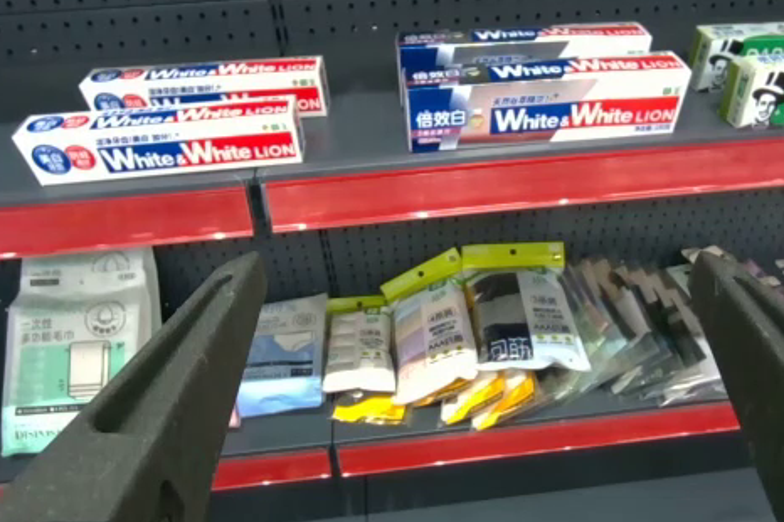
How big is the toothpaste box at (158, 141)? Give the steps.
Physical span ~ 21.4 cm
Endpoints: (21, 151), (298, 131)
Apparent span = sqrt((298 - 21)**2 + (151 - 131)**2) = 278 px
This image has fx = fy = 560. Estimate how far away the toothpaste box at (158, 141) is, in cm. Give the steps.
Depth = focal length * physical span / apparent span = 560 * 21.4 / 278 = 43.1 cm
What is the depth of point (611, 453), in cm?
108.3
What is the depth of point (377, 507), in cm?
106.1
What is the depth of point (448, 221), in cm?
84.6
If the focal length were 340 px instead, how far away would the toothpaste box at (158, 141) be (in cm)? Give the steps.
Depth = focal length * physical span / apparent span = 340 * 21.4 / 278 = 26.2 cm
